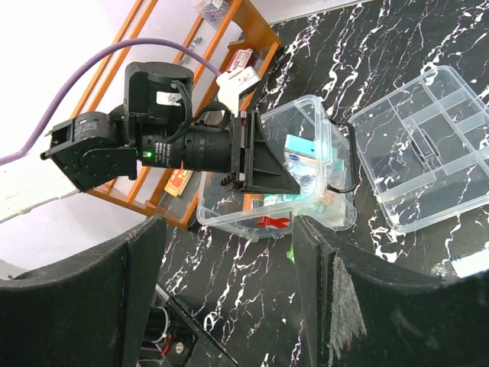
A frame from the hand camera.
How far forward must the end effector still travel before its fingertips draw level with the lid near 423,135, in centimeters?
22.5 centimeters.
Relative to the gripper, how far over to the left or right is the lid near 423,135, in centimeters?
25.5 centimeters to the right.
